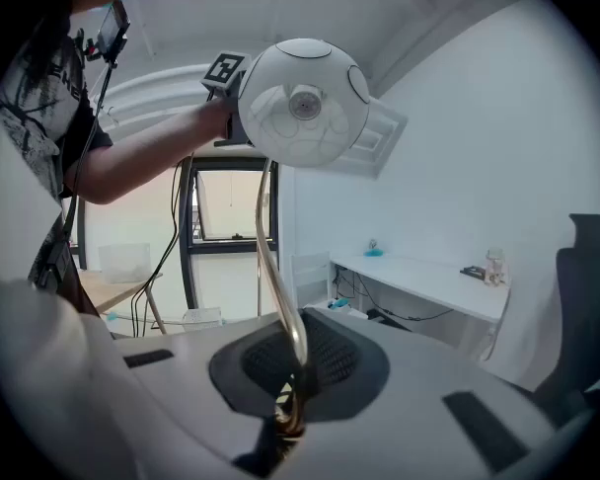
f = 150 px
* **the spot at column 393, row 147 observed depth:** 113.7 centimetres.
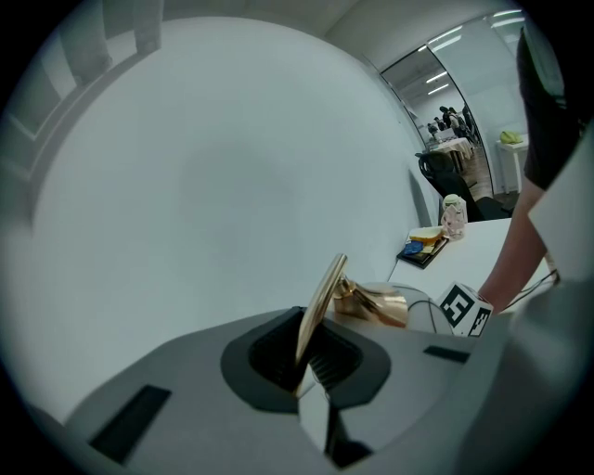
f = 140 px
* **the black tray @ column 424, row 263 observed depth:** 42.8 centimetres.
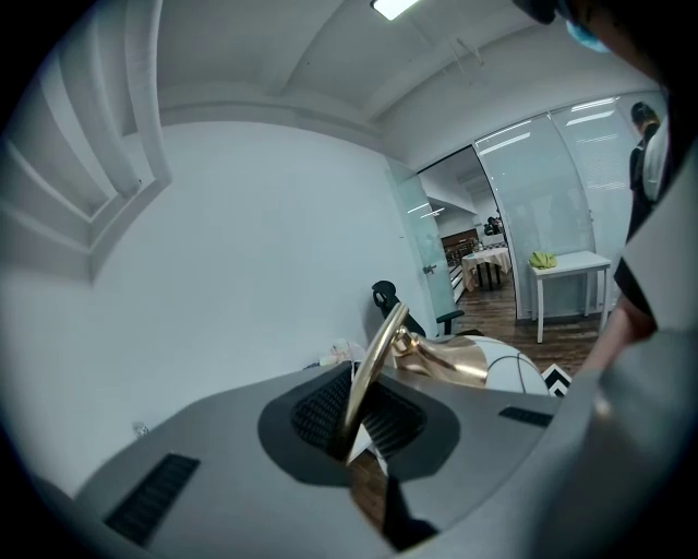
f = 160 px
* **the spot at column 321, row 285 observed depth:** 98.8 centimetres.
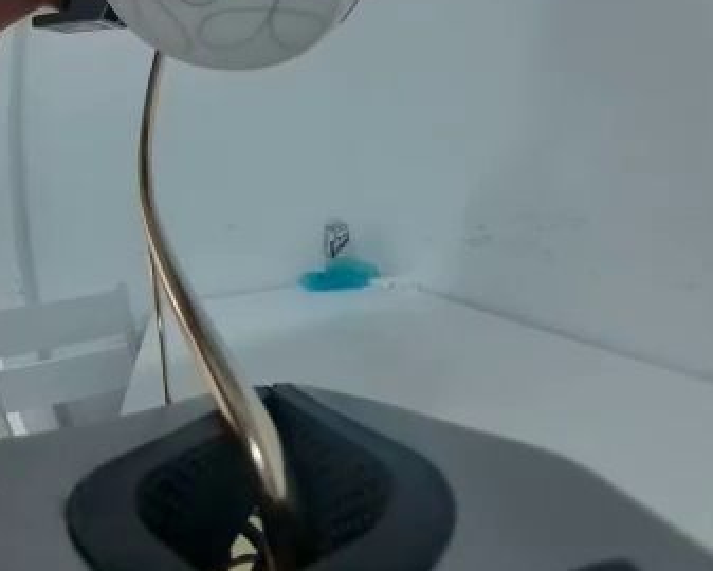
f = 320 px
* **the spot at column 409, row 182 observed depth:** 73.4 centimetres.
